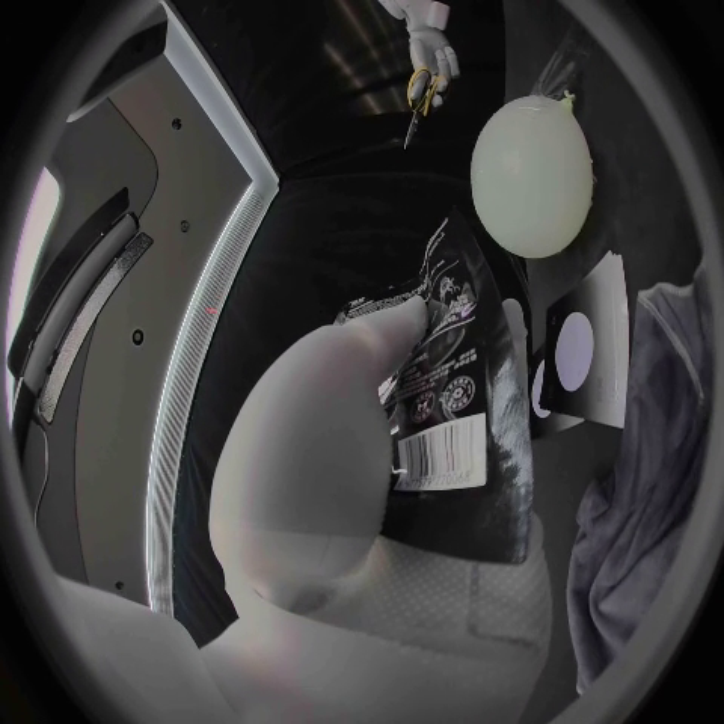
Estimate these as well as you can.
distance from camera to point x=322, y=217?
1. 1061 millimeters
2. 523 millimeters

1. 1061 millimeters

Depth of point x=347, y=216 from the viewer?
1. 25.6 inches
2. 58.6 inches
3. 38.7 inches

3. 38.7 inches

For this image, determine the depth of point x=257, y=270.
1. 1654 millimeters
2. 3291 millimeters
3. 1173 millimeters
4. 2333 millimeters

3. 1173 millimeters

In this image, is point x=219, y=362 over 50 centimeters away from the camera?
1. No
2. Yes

2. Yes

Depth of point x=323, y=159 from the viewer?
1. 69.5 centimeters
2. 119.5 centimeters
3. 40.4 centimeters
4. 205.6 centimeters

2. 119.5 centimeters

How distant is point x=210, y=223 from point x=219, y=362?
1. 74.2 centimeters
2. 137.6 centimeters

1. 74.2 centimeters

